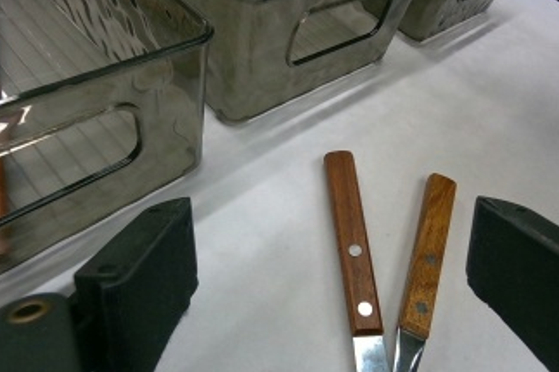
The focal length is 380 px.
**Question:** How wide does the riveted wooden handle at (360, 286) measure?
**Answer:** I'd say 1.4 centimetres.

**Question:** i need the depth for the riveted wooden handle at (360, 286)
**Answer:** 16.3 centimetres from the camera.

